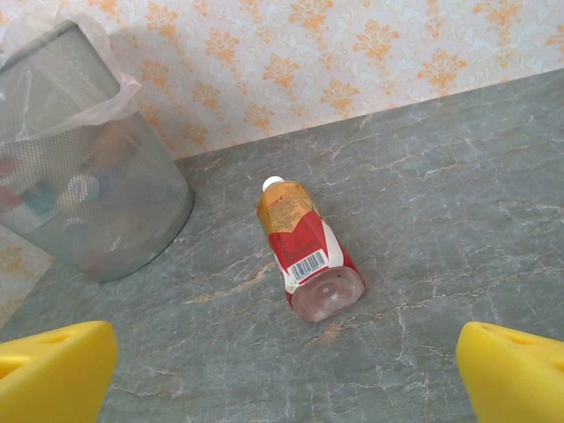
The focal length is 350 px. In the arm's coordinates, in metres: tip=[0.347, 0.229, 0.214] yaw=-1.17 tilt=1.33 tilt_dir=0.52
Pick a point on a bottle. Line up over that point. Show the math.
Bottle: pixel (323, 282)
Where the gripper would land: below the picture
Error right in the picture ≈ -0.031 m
Error up in the picture ≈ 0.124 m
Picture right, in the arm's axes = (cos(yaw), sin(yaw)) = (cos(-1.17), sin(-1.17)) = (0.390, -0.921)
Picture up, in the arm's axes = (-sin(yaw), cos(yaw)) = (0.921, 0.390)
Move = error right * picture right + error up * picture up = -0.031 * (0.390, -0.921) + 0.124 * (0.921, 0.390) = (0.102, 0.077) m
Goal = tip + move = (0.347, 0.229) + (0.102, 0.077) = (0.449, 0.306) m
Length of the move = sqrt(0.102^2 + 0.077^2) = 0.128 m
Lined up to begin with (within 0.02 m)? 0.128 >= 0.02, so no
